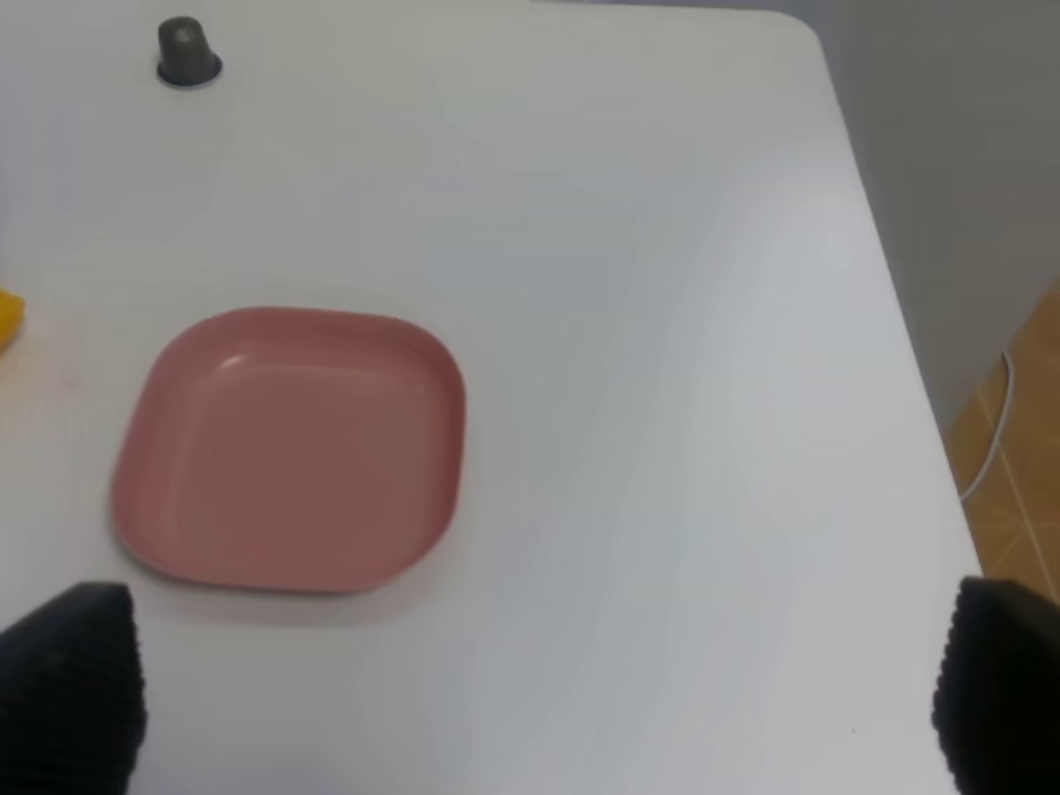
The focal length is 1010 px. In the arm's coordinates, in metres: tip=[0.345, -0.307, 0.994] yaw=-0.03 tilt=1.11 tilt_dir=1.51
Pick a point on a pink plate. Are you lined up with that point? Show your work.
Pink plate: at (292, 446)
Spot straight below the gripper: below the image
Gap right in the image ≈ -0.080 m
Gap up in the image ≈ 0.211 m
Image right, in the arm's axes = (cos(yaw), sin(yaw)) = (cos(-0.03), sin(-0.03)) = (1.000, -0.030)
Image up, in the arm's axes = (-sin(yaw), cos(yaw)) = (0.030, 1.000)
Move = gap right · image right + gap up · image up = -0.080 · (1.000, -0.030) + 0.211 · (0.030, 1.000) = (-0.074, 0.213) m
New position = tip + move = (0.345, -0.307) + (-0.074, 0.213) = (0.271, -0.094) m
Distance to move = √((-0.074)² + 0.213²) = 0.225 m
Lined up (within 0.02 m)? 0.225 ≥ 0.02, so no
